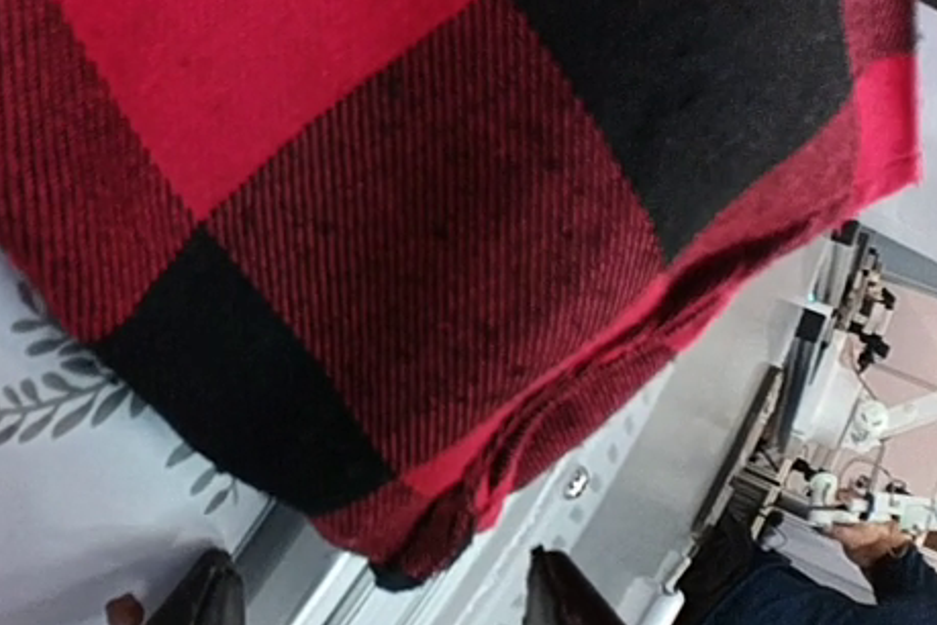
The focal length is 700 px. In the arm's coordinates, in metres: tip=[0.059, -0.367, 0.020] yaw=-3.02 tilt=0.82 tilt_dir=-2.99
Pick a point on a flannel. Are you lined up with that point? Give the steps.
Flannel: at (384, 88)
Going straight down, the gripper lands at: (373, 572)
Error right in the image ≈ 0.003 m
Error up in the image ≈ 0.070 m
Image right, in the arm's axes = (cos(yaw), sin(yaw)) = (cos(-3.02), sin(-3.02)) = (-0.993, -0.121)
Image up, in the arm's axes = (-sin(yaw), cos(yaw)) = (0.121, -0.993)
Move = error right * image right + error up * image up = 0.003 * (-0.993, -0.121) + 0.070 * (0.121, -0.993) = (0.005, -0.070) m
New position = tip + move = (0.059, -0.367) + (0.005, -0.070) = (0.064, -0.437) m
Length of the move = sqrt(0.005^2 + (-0.070)^2) = 0.070 m
Lined up (within 0.02 m)? 0.070 >= 0.02, so no
